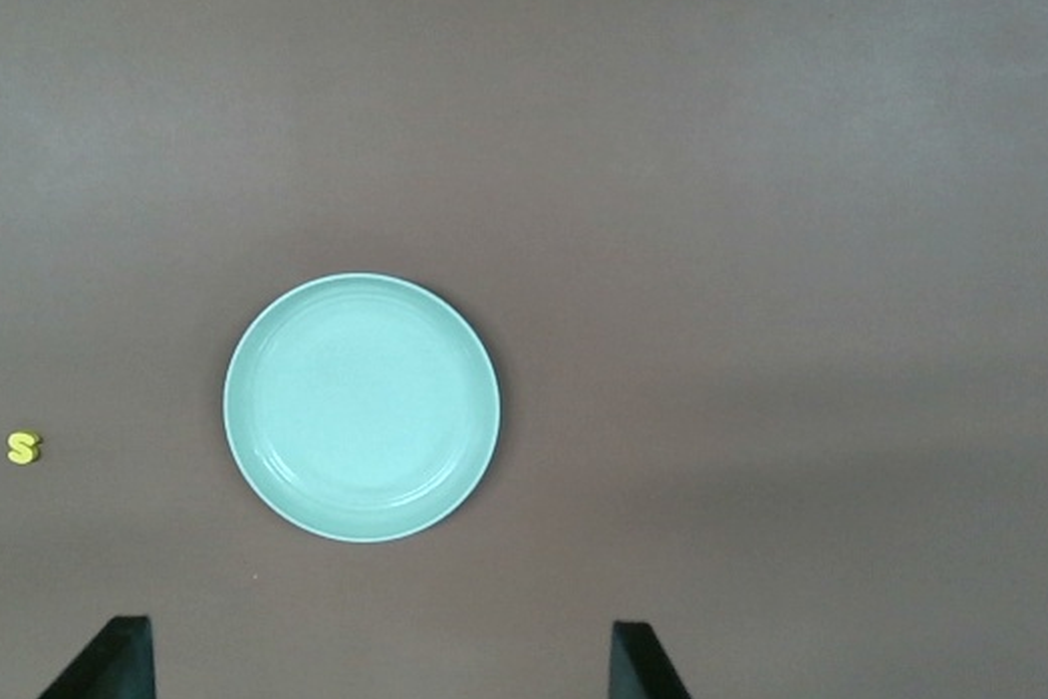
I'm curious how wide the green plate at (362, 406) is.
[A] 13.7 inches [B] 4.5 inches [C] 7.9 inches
[C] 7.9 inches
